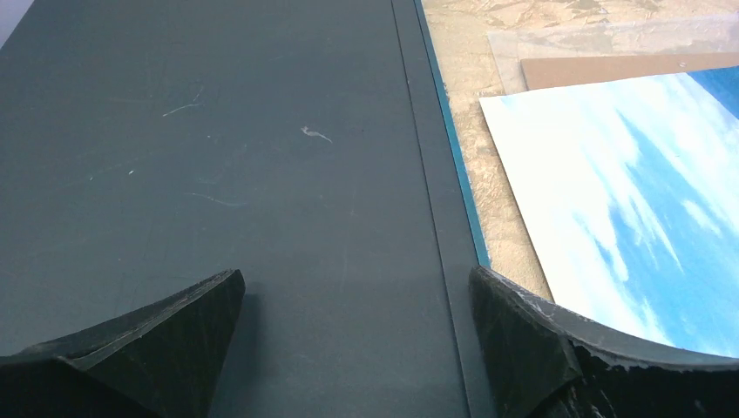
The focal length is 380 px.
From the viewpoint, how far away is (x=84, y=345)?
0.073 m

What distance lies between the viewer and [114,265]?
0.166 m

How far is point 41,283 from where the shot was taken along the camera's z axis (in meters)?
0.163

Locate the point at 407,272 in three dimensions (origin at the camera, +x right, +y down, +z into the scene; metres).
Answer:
(0.014, 0.025, 0.158)

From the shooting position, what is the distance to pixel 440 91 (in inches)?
8.37

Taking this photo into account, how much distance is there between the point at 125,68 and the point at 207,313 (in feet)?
0.677

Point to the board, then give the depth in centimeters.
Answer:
(610,70), 27.2 centimeters

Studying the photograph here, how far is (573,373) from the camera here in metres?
0.074

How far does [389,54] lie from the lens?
233 millimetres

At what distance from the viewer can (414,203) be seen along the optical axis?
17.5 centimetres

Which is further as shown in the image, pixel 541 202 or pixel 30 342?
pixel 541 202

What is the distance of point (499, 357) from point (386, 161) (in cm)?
10.7

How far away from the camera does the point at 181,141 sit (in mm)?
203

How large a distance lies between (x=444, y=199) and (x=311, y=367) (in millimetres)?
92

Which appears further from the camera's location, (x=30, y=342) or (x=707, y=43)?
(x=707, y=43)

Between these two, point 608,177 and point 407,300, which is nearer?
point 407,300

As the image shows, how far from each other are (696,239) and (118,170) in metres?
0.309

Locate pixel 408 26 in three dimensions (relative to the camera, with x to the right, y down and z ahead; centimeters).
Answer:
(2.2, -12.4, 24.7)
